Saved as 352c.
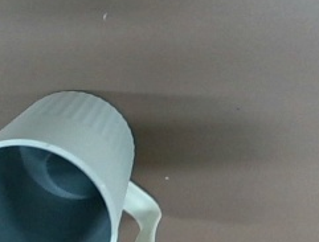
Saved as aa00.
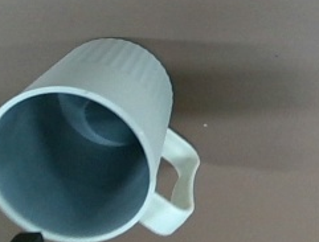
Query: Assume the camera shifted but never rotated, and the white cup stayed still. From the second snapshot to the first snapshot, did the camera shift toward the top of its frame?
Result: Yes.
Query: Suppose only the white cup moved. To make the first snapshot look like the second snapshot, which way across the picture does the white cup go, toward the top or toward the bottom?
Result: Toward the top.
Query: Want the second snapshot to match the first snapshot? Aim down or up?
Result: Up.
